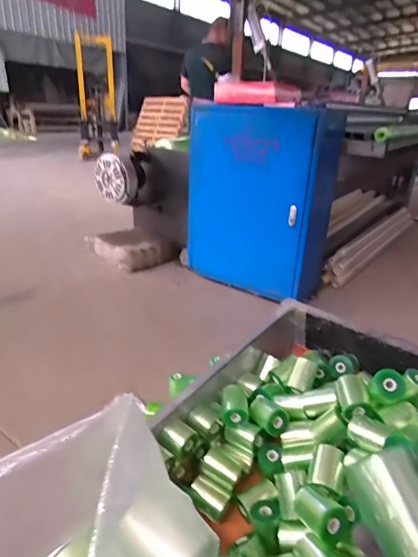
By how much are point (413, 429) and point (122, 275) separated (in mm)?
1613

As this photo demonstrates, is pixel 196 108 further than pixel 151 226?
No

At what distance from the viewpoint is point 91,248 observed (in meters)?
2.242

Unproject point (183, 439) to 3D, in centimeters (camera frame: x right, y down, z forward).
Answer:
(-5.7, 36.1, 84.9)

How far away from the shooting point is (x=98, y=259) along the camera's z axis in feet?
7.166

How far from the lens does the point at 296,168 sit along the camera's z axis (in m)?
1.527

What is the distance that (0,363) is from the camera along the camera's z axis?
1421mm

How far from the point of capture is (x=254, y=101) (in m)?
1.510

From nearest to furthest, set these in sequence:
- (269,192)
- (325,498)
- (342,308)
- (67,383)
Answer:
(325,498)
(67,383)
(269,192)
(342,308)

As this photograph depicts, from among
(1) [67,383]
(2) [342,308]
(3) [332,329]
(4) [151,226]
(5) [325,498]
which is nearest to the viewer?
(5) [325,498]

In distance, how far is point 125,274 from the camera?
2.079m

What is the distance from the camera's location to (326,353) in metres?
1.188

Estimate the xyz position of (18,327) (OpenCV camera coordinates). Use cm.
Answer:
(-75.3, 19.4, 150.1)

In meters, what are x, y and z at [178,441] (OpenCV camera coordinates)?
(-0.069, 0.367, 0.852)

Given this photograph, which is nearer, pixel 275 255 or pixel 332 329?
pixel 332 329

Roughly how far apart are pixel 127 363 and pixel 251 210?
2.862 ft

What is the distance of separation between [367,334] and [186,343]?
2.343 ft

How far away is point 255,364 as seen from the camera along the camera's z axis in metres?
1.110

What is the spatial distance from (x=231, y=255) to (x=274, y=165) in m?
0.514

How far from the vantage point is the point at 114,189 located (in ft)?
7.014

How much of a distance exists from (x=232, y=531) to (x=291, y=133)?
1307mm

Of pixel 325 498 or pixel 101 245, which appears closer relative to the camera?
pixel 325 498

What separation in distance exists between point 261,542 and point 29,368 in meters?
1.068
